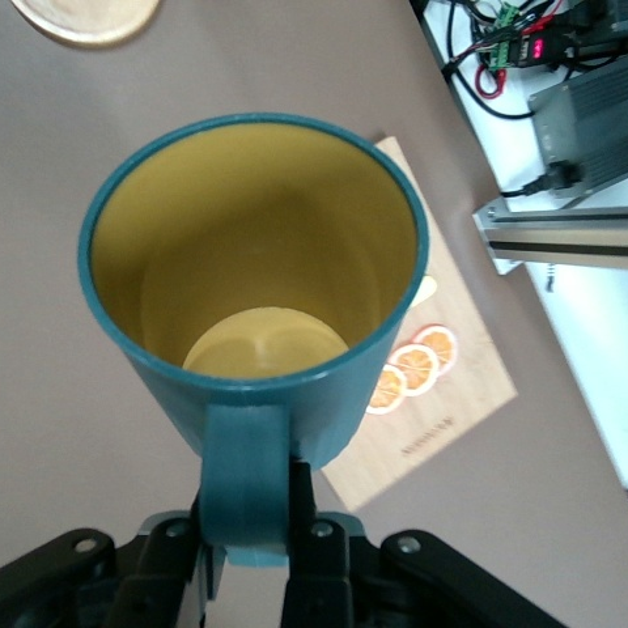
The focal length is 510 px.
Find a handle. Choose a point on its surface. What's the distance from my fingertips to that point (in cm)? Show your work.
Where the fingertips would meet: at (258, 511), depth ≈ 16.4 cm
Handle: at (244, 491), depth ≈ 10.2 cm
Ahead = object depth - fingertip depth = 10.2 - 16.4 = -6.2 cm
Right of the fingertips ≈ 0.1 cm
Down from the fingertips ≈ -2.8 cm
Distance = sqrt(ahead^2 + right^2 + down^2) = sqrt((-6.2)^2 + 0.1^2 + (-2.8)^2) = 6.8 cm
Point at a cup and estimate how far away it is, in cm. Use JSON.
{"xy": [253, 254], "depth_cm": 17.6}
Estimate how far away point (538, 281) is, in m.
0.59
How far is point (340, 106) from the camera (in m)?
0.50
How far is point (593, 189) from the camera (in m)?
0.54
